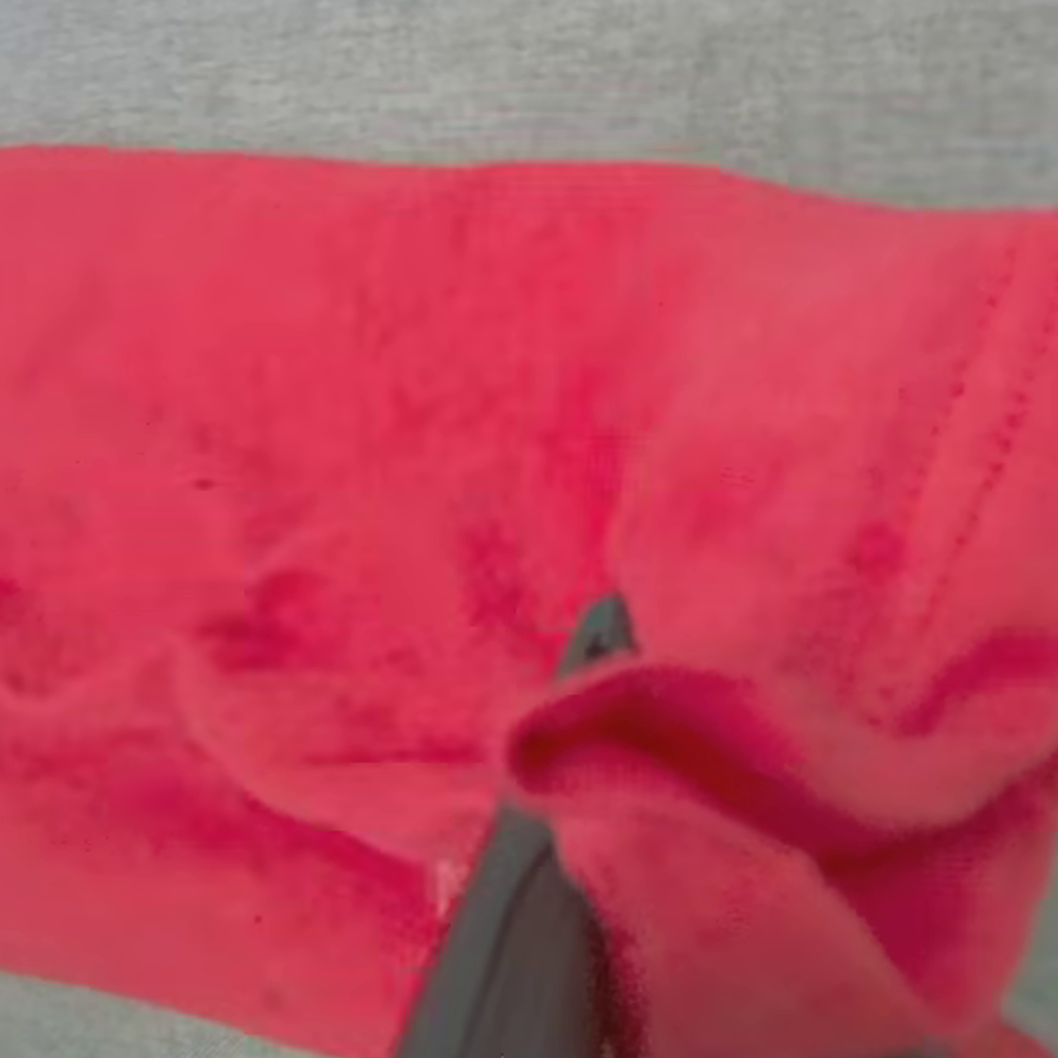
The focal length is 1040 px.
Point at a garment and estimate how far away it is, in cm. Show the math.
Pixel: (81, 498)
Edge pixels: (229, 1020), (288, 160)
Apparent size = √((288 - 229)² + (1020 - 160)²) = 862 px
Actual size ≈ 14.5 cm
Distance = focal length × actual size / apparent size = 1040 × 14.5 / 862 = 17.5 cm
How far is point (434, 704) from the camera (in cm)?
15.7
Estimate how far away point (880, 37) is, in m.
0.148
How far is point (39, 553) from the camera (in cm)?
18.1
